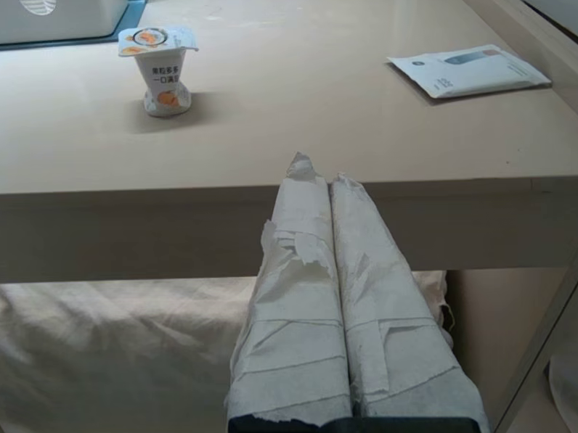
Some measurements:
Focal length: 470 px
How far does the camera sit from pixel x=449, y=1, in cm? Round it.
63 cm

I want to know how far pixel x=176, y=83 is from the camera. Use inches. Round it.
15 in

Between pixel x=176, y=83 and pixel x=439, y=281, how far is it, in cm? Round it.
44 cm

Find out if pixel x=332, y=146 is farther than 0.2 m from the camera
Yes

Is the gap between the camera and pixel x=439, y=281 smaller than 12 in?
No

